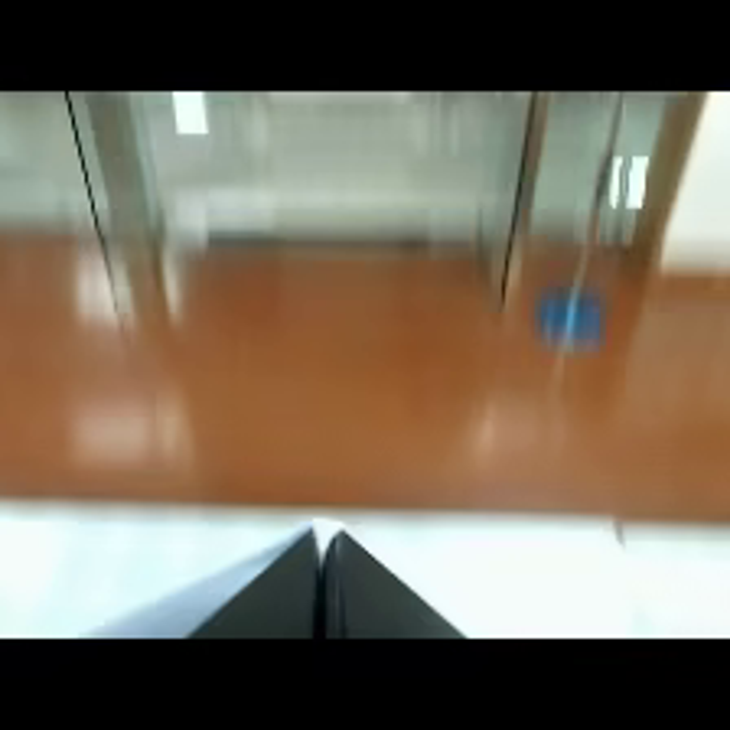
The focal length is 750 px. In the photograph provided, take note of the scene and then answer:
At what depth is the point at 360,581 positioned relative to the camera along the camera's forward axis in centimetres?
15.9

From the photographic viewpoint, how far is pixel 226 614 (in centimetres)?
14.0
